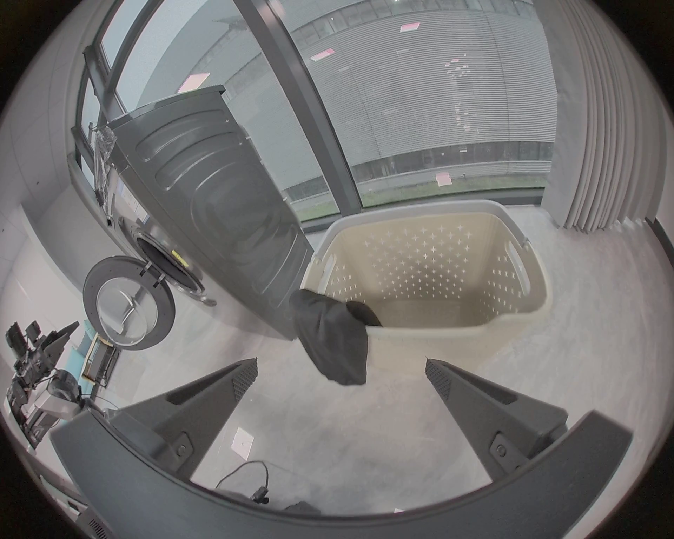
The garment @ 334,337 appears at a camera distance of 0.237 meters.
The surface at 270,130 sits 0.749 meters from the camera.
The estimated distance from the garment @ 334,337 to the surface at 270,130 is 0.993 meters.
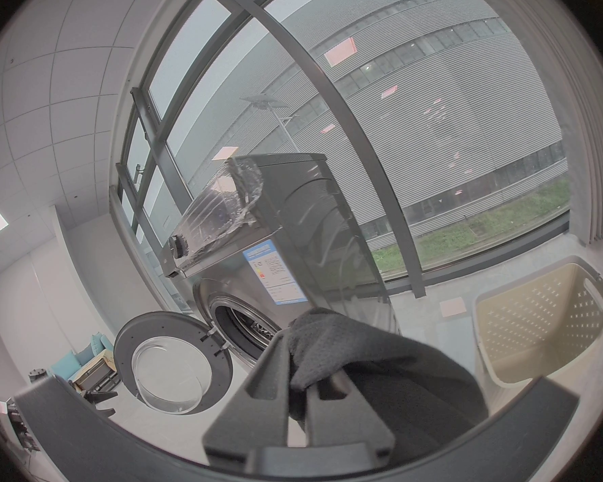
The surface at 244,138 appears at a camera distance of 1.005 meters.
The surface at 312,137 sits 0.833 meters from the camera.
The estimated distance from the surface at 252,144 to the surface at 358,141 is 0.669 meters.
